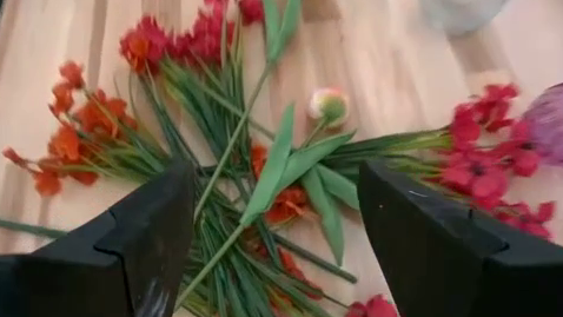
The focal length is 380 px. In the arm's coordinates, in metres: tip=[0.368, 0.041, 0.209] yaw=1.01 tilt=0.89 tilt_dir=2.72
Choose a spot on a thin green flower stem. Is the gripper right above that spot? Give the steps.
Thin green flower stem: at (269, 67)
Spot straight below the gripper: (305, 274)
Gap right in the picture: about -0.021 m
Gap up in the picture: about 0.192 m
Picture right, in the arm's axes = (cos(yaw), sin(yaw)) = (cos(1.01), sin(1.01)) = (0.532, 0.847)
Picture up, in the arm's axes = (-sin(yaw), cos(yaw)) = (-0.847, 0.532)
Move = gap right * picture right + gap up * picture up = -0.021 * (0.532, 0.847) + 0.192 * (-0.847, 0.532) = (-0.174, 0.084) m
Goal = tip + move = (0.368, 0.041) + (-0.174, 0.084) = (0.194, 0.125) m
Distance to move = sqrt((-0.174)^2 + 0.084^2) = 0.193 m
Lined up (within 0.02 m)? 0.193 >= 0.02, so no
